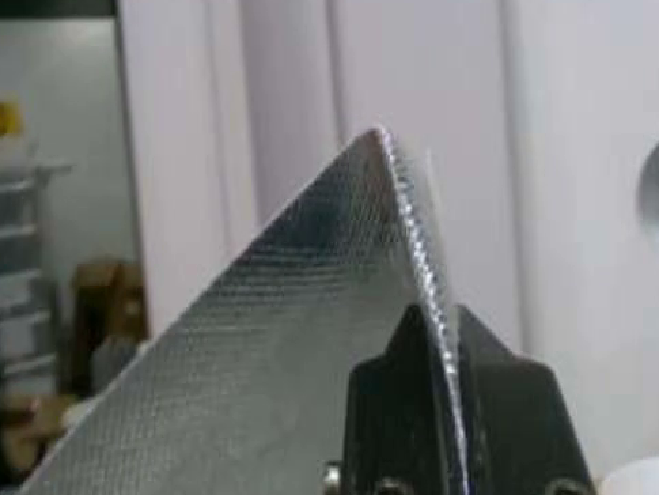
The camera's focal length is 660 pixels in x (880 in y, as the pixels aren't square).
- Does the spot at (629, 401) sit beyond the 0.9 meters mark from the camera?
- yep
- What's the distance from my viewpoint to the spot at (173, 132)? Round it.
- 1.4 meters
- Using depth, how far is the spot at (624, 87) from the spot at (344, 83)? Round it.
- 0.6 meters
